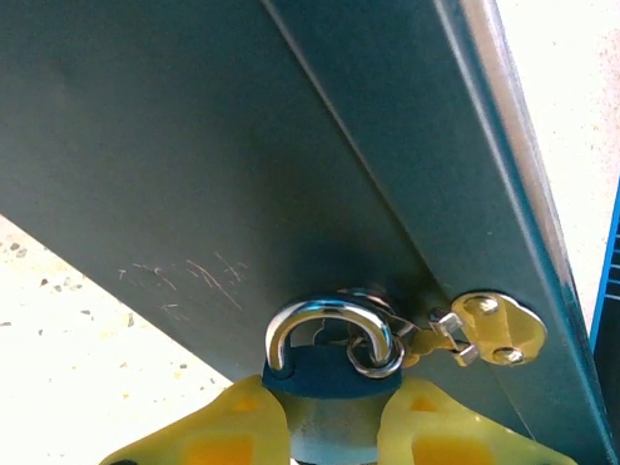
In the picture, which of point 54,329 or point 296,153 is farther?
point 54,329

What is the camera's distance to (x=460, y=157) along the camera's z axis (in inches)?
2.08

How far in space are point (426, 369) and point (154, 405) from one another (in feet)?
0.346

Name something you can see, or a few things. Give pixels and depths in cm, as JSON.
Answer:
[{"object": "padlock", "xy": [322, 372], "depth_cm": 8.2}]

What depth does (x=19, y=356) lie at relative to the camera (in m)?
0.136

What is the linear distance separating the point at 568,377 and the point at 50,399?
0.136 meters

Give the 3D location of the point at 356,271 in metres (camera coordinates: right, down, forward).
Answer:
(0.007, 0.006, 0.076)

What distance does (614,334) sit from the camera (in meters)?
0.566

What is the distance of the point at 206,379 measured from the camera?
17.9 cm

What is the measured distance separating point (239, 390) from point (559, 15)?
0.391 meters

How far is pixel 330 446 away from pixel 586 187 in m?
0.459

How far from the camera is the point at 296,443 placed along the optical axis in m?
0.087

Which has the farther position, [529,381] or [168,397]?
[168,397]

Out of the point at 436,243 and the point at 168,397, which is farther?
the point at 168,397

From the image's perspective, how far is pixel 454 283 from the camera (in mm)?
70

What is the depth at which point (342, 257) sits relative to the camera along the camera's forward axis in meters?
0.074

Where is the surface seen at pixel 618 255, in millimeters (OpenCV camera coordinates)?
(376, 28, 577)

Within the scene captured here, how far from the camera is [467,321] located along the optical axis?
0.243 ft
